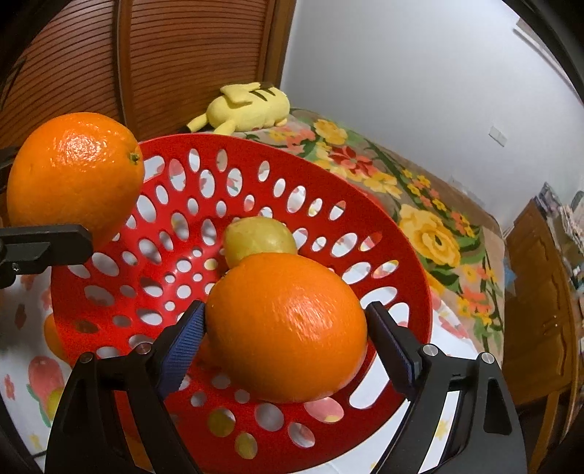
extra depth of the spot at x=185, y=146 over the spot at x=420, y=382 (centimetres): 12
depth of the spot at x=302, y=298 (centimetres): 8
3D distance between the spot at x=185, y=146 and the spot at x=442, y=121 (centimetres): 185
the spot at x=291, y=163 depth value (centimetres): 20
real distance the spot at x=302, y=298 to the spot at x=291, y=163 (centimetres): 15
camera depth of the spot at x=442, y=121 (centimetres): 122
